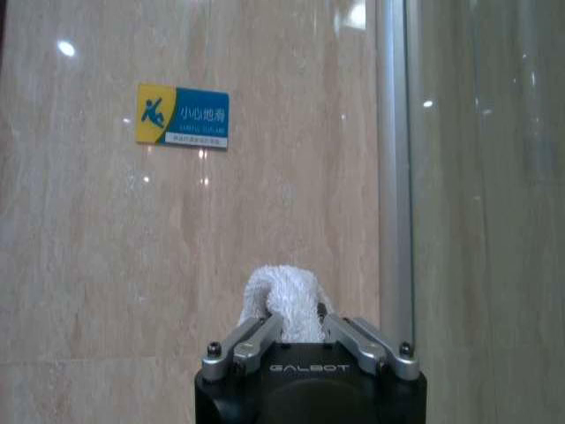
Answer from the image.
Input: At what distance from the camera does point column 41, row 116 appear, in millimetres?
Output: 349
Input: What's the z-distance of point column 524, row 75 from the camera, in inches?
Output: 19.5
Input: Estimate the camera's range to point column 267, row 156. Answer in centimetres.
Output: 39.4
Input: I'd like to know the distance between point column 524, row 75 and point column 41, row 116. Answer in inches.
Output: 28.5
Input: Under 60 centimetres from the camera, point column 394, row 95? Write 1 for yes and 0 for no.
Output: 1
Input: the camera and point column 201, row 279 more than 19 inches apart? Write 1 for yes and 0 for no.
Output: 0
